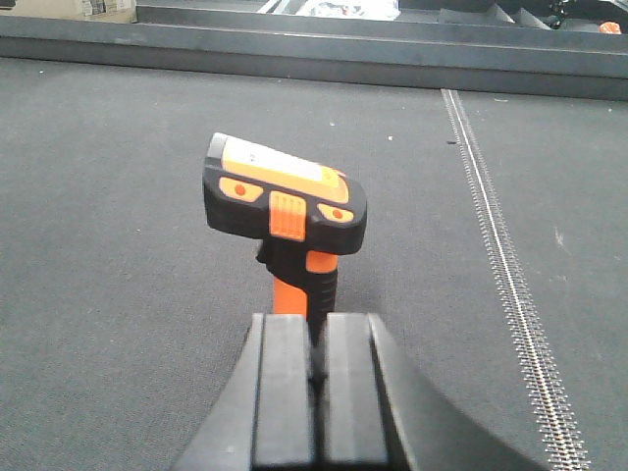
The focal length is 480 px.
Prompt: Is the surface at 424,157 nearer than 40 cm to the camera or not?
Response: Nope

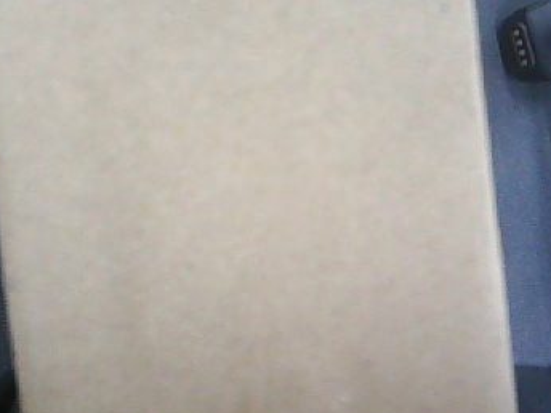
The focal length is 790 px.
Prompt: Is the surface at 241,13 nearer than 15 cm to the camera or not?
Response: Yep

